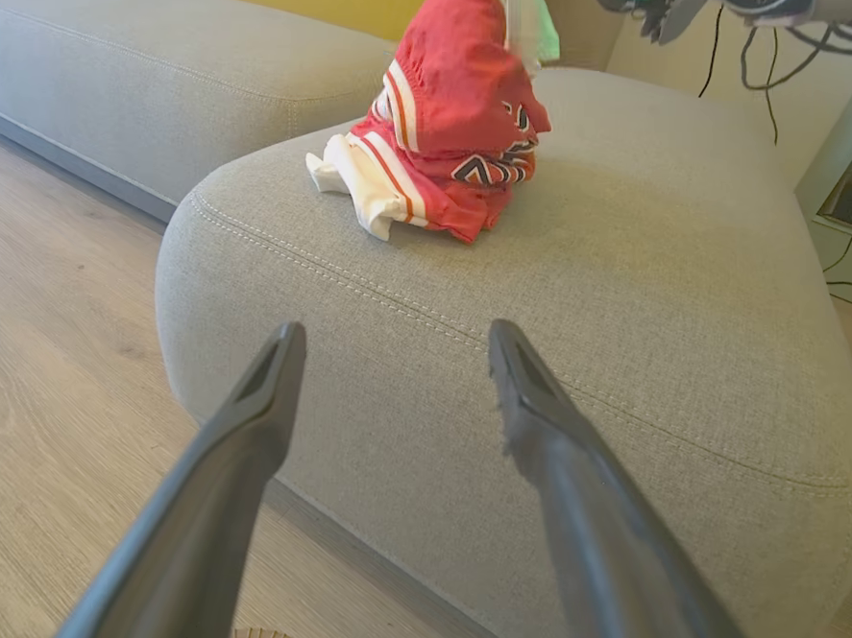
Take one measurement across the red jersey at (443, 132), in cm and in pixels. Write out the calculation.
Actual span ≈ 18.1 cm
Endpoints: (371, 233), (536, 3)
Span in the image = √((536 - 371)² + (233 - 3)²) = 283 px
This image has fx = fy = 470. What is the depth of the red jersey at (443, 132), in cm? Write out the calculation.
Depth = focal length × actual span / span in the image = 470 × 18.1 / 283 = 30.1 cm
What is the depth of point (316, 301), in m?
0.332
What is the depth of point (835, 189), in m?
1.048
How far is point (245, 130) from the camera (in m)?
0.642
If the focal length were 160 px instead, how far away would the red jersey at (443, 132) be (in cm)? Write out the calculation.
Depth = focal length × actual span / span in the image = 160 × 18.1 / 283 = 10.2 cm
